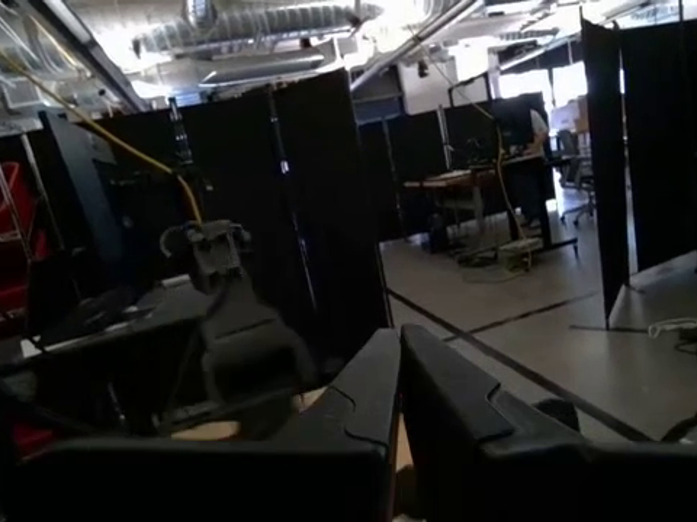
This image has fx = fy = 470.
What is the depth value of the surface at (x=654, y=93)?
3.07 m

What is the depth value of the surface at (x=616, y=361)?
2.52 m

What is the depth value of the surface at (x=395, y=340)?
0.09 m

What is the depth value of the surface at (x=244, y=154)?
2.69 m

